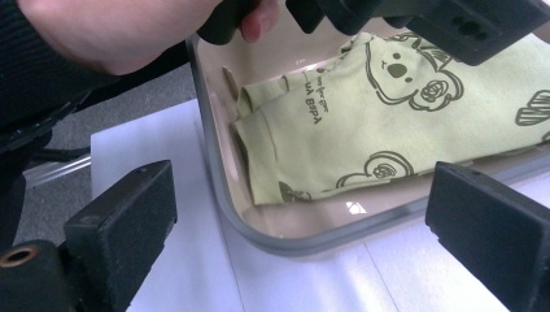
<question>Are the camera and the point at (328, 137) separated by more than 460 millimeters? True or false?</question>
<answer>false</answer>
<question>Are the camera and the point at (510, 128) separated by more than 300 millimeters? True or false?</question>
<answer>false</answer>
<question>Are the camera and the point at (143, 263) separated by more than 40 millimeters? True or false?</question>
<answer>true</answer>
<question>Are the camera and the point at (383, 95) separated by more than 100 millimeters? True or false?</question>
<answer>true</answer>
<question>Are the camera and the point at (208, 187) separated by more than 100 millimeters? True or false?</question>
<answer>true</answer>
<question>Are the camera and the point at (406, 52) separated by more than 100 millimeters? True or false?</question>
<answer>true</answer>
